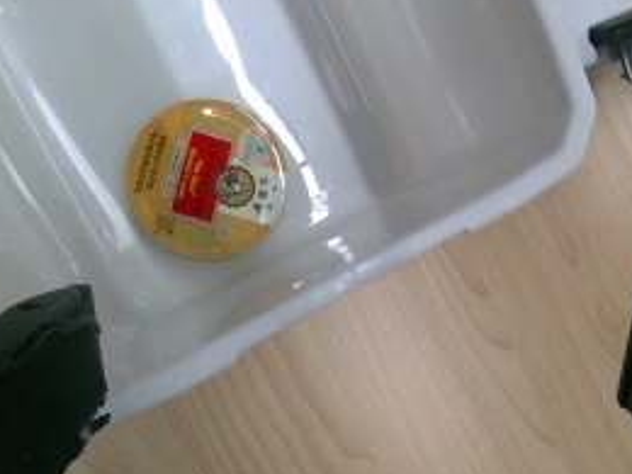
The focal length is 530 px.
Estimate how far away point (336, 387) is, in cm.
27.3
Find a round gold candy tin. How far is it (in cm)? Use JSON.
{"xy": [205, 161], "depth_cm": 22.9}
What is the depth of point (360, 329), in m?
0.274
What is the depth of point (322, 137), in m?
0.263
